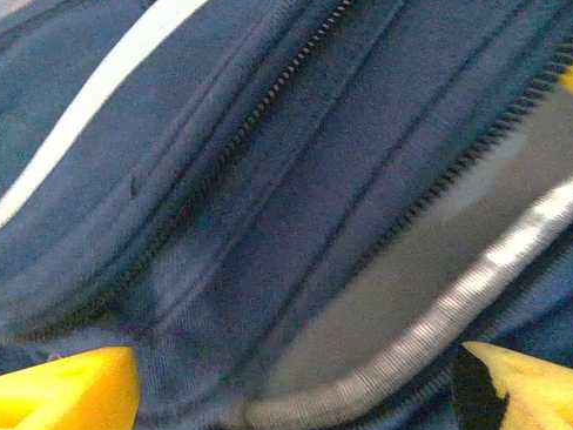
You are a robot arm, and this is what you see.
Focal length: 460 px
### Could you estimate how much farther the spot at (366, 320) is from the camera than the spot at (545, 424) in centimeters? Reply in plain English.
Looks like 10.5 centimeters.

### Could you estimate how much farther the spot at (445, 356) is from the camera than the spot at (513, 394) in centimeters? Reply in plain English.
Looks like 8.0 centimeters.

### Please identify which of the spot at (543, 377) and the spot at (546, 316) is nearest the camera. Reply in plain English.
Closer: the spot at (543, 377)

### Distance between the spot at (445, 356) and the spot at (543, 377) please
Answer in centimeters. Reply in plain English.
Approximately 7.8 centimeters.

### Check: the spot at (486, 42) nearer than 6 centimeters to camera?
No

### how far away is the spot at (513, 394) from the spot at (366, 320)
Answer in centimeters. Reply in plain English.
It's about 9.8 centimeters.

